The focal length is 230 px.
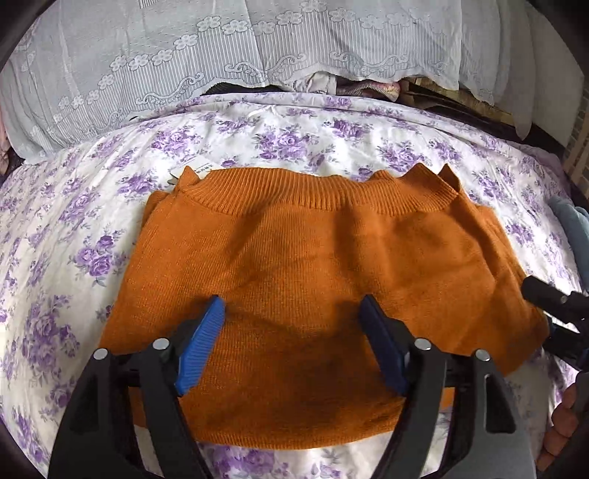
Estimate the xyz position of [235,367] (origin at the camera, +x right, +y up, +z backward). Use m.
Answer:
(-0.027, -0.060, -0.094)

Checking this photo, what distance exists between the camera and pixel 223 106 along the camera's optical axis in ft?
1.064

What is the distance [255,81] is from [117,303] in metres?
0.477

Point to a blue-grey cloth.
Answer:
(574, 228)

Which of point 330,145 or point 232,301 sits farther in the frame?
point 330,145

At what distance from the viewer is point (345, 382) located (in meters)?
0.088

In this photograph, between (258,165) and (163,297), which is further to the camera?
(258,165)

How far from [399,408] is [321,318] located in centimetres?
6.3

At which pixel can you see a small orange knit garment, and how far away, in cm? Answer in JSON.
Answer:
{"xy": [306, 280], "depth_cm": 12.1}

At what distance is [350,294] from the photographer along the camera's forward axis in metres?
0.117

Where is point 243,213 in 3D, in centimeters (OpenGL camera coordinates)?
(-3.6, 2.1, -16.6)

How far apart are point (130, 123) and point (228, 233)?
0.478 m

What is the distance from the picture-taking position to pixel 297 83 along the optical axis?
0.394m

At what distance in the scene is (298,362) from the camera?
0.316 ft

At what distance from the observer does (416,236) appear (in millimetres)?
150

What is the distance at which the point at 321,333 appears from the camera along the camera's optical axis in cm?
10.5

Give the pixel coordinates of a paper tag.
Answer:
[195,170]

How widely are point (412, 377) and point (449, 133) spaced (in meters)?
0.401

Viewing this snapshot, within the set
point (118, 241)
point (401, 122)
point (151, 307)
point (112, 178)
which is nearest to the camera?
point (151, 307)

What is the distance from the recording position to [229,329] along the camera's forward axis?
10.7 cm
